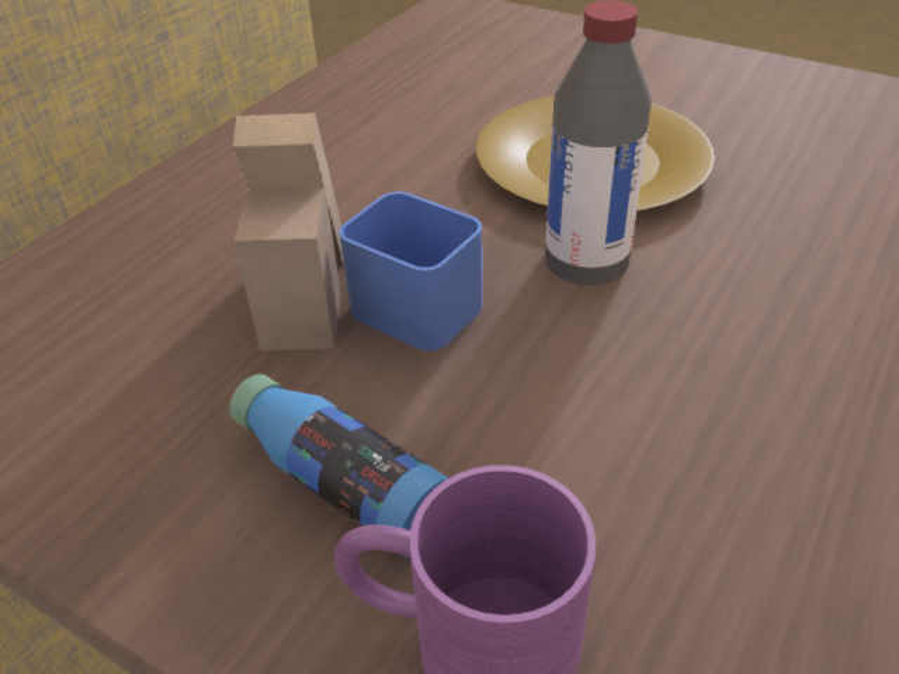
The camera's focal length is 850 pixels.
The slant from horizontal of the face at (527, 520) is 90 degrees.
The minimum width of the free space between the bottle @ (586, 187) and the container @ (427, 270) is 5.8 cm.
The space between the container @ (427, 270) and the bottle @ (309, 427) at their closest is 8.4 cm.
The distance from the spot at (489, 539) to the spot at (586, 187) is 24.2 cm.
